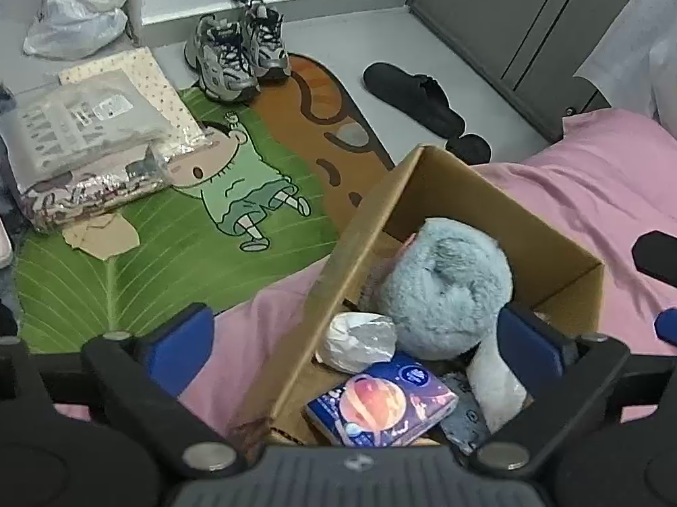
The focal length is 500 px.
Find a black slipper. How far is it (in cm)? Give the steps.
Pixel: (420, 97)
Endpoints: (369, 65), (464, 125)
Apparent size = sqrt((464 - 369)**2 + (125 - 65)**2) = 112 px
Physical size ~ 27.5 cm
Depth = focal length * physical size / apparent size = 500 * 27.5 / 112 = 122.8 cm
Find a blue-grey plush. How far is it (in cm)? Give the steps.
Pixel: (446, 289)
Endpoints: (401, 350), (489, 237)
Apparent size = sqrt((489 - 401)**2 + (350 - 237)**2) = 143 px
Physical size ~ 8.4 cm
Depth = focal length * physical size / apparent size = 500 * 8.4 / 143 = 29.4 cm
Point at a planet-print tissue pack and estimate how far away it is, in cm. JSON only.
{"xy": [394, 401], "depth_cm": 25.7}
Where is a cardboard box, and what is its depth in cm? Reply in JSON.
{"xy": [555, 277], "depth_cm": 32.3}
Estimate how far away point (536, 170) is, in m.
0.472
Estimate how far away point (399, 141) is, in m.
1.126
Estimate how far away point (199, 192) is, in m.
0.886
